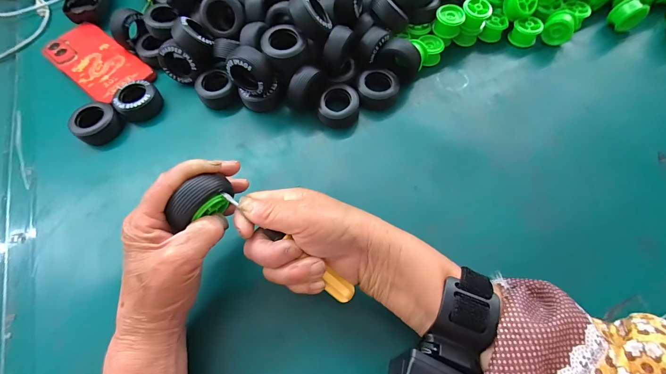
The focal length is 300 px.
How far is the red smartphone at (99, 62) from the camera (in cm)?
39.2
